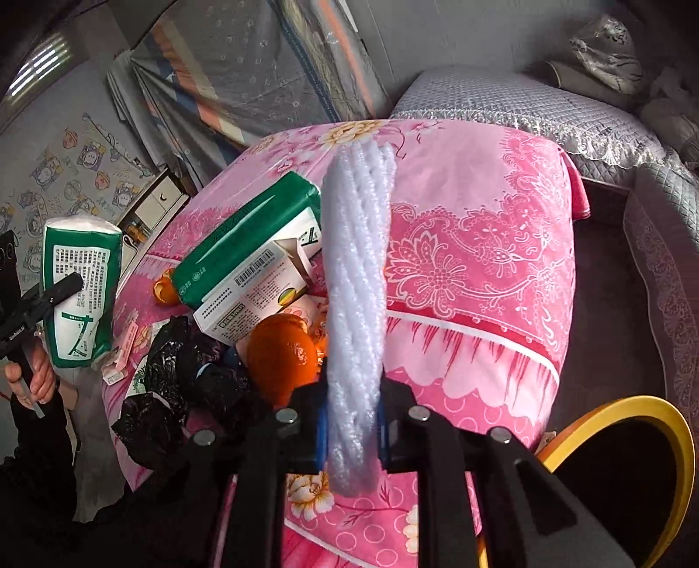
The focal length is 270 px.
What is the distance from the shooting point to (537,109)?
59.0 cm

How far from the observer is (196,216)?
0.466m

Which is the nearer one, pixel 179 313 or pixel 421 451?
pixel 421 451

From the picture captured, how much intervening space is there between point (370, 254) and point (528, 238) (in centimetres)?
19.6

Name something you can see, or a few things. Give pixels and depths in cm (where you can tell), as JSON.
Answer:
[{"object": "pink cloth", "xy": [480, 262], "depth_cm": 20.6}, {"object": "yellow-rimmed bin", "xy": [620, 476]}, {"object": "crumpled black bag", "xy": [174, 384], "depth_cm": 19.6}, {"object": "white foam fruit net", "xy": [356, 297]}, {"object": "white carton", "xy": [253, 297], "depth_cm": 21.1}]

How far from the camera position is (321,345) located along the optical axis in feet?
0.659

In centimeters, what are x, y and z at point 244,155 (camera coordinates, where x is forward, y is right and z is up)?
(58.1, -26.7, 36.3)

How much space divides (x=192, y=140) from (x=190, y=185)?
22.39 inches

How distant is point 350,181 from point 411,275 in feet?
0.442

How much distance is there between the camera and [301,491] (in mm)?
151

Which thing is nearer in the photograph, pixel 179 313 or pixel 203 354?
pixel 203 354

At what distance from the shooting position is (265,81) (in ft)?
3.541

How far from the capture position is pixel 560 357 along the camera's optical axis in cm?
17.9

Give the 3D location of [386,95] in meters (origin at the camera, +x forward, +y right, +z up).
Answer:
(1.156, 0.203, 1.107)

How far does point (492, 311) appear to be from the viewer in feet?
0.599

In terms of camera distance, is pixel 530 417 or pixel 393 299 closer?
pixel 530 417

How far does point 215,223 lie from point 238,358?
311 millimetres

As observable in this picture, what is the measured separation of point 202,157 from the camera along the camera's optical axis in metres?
1.685
